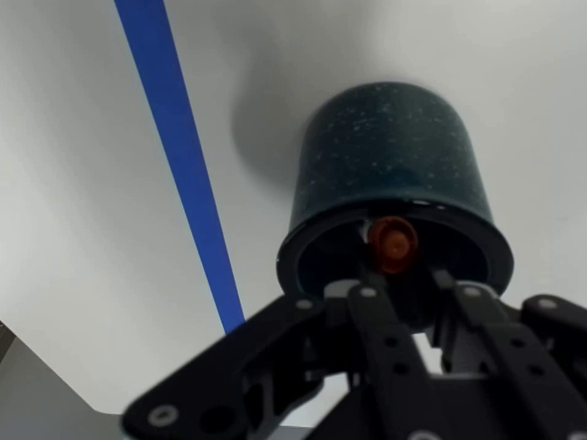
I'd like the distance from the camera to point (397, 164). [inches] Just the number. 7.2
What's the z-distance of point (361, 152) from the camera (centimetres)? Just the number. 19.5
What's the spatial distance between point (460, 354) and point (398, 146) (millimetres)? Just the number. 104
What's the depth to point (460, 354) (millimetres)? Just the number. 111
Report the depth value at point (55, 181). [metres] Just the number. 0.309
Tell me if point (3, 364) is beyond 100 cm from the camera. Yes
